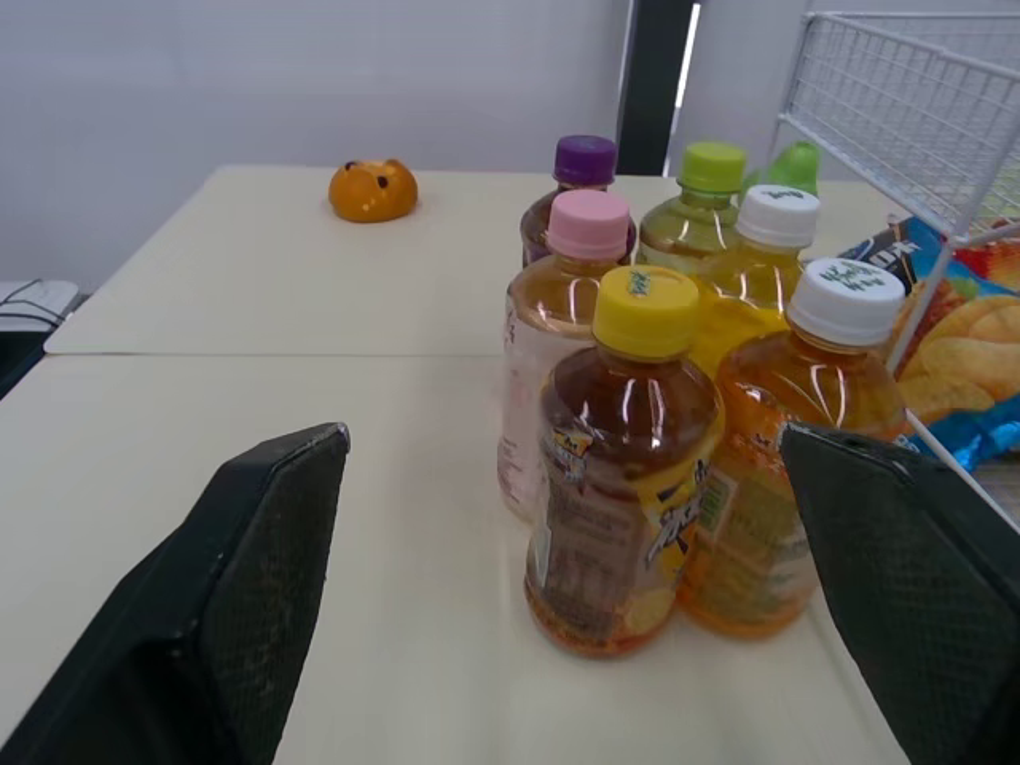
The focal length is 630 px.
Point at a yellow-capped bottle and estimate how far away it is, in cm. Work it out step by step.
Location: (625, 462)
Opposite edges: (542, 454), (707, 468)
Span in pixels = √((707 − 542)² + (468 − 454)²) = 166 px
Real span ≈ 5.5 cm
Depth = focal length × real span ÷ span in pixels = 630 × 5.5 ÷ 166 = 20.9 cm
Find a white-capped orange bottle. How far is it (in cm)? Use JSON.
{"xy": [751, 507], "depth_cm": 21.7}
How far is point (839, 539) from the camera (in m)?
0.086
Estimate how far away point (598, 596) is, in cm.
23.1
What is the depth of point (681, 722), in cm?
24.6
